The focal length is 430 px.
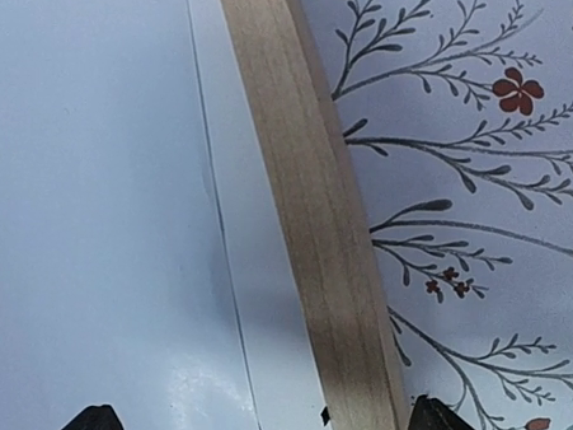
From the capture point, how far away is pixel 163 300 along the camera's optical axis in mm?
144

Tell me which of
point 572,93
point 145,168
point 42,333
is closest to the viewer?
point 572,93

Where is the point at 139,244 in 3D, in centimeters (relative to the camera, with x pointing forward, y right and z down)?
(14.5, -5.1, 1.1)

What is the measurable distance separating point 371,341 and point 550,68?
0.096 m

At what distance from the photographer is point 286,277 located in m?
0.131

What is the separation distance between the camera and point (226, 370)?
139 mm

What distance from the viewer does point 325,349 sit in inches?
4.81

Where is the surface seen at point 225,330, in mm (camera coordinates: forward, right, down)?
(138, -20, 38)

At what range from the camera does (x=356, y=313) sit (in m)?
0.120

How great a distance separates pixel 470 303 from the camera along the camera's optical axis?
0.118 metres

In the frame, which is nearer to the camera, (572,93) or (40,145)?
(572,93)

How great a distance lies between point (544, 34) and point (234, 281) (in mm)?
124

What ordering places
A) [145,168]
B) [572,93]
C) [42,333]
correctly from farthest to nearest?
1. [42,333]
2. [145,168]
3. [572,93]

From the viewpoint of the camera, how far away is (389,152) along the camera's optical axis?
12.3cm

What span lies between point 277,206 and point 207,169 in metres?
0.028

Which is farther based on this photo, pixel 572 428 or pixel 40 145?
pixel 40 145

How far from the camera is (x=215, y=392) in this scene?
14.0 cm

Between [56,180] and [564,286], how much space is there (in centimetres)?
18.3

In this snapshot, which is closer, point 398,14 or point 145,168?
point 398,14

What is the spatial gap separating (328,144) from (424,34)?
4.5cm

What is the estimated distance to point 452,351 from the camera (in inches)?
4.73

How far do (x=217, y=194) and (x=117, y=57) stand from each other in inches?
2.57

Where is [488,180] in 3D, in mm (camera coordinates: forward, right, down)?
(115, 58, -10)
